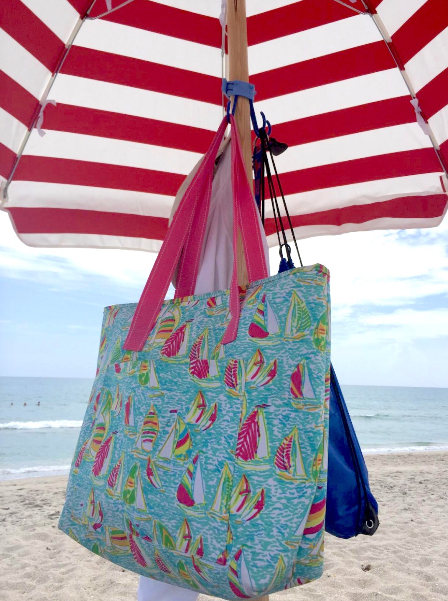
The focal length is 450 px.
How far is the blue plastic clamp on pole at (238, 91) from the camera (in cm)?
124.8
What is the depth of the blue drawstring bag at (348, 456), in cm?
96.5
